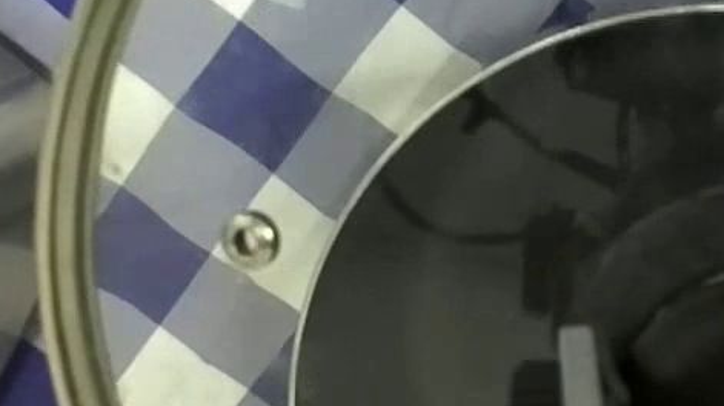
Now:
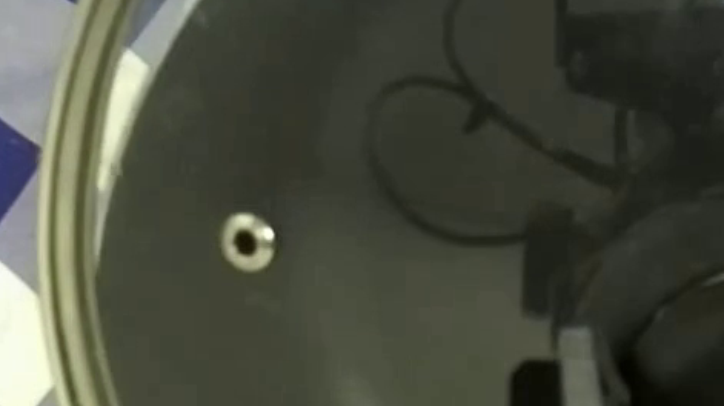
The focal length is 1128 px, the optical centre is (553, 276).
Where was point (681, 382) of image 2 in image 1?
moved
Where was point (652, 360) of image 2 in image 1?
moved
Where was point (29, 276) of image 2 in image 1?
[197, 345]
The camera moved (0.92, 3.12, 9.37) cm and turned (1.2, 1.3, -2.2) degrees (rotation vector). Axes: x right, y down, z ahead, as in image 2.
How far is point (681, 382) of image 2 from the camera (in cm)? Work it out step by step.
Match in image 1: it moved, so can't triangulate
Estimated depth ≈ 15.6 cm
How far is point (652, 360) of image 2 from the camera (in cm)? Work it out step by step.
Match in image 1: it moved, so can't triangulate
Estimated depth ≈ 15.9 cm
